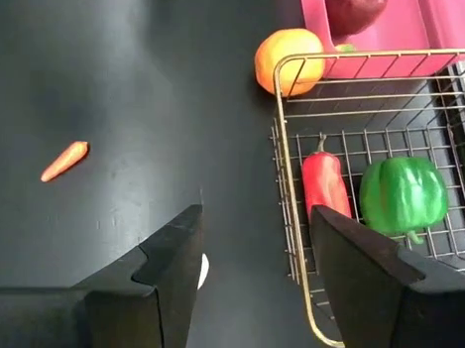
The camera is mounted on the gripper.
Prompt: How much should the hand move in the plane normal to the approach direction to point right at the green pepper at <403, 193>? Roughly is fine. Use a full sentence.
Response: The sideways and vertical offset from the gripper's axis to the green pepper at <403, 193> is 15 cm right and 7 cm down.

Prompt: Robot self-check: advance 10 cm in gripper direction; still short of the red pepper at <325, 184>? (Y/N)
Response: Y

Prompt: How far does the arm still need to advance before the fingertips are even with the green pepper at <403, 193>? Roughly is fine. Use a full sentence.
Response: Moving straight along its axis, the tool tip reaches the level of the green pepper at <403, 193> after 18 cm.

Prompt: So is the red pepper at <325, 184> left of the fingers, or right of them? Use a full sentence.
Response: From the hand's current position, the red pepper at <325, 184> is to the right.

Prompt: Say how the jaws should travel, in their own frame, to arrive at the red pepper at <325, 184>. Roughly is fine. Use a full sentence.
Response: The hand-frame displacement from the fingertips to the red pepper at <325, 184> is 8 cm right, 8 cm down and 21 cm forward.

